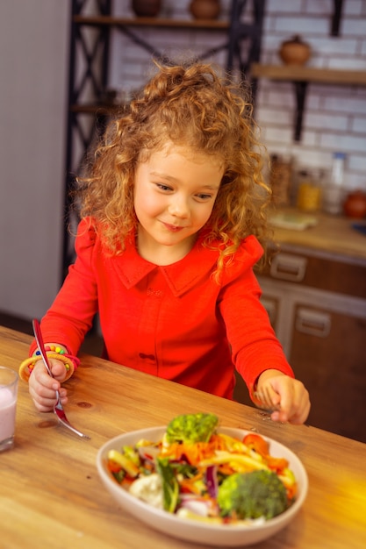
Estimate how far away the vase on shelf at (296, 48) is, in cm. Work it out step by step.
Edge pixels: (278, 50), (310, 50)
Real size ~ 14.8 cm
Apparent size = 310 - 278 = 32 px
Focal length ~ 660 px
Distance = focal length * real size / apparent size = 660 * 14.8 / 32 = 305.2 cm
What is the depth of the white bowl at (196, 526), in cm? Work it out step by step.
Edge pixels: (96, 467), (309, 484)
Real size ~ 24.4 cm
Apparent size = sqrt((309 - 96)**2 + (484 - 467)**2) = 214 px
Distance = focal length * real size / apparent size = 660 * 24.4 / 214 = 75.3 cm
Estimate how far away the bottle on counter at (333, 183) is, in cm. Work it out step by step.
Edge pixels: (336, 152), (332, 213)
Real size ~ 30.5 cm
Apparent size = sqrt((336 - 332)**2 + (213 - 152)**2) = 61 px
Distance = focal length * real size / apparent size = 660 * 30.5 / 61 = 330.0 cm
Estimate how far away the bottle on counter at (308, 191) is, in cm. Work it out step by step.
Edge pixels: (308, 170), (305, 211)
Real size ~ 20.1 cm
Apparent size = sqrt((308 - 305)**2 + (211 - 170)**2) = 41 px
Distance = focal length * real size / apparent size = 660 * 20.1 / 41 = 323.6 cm
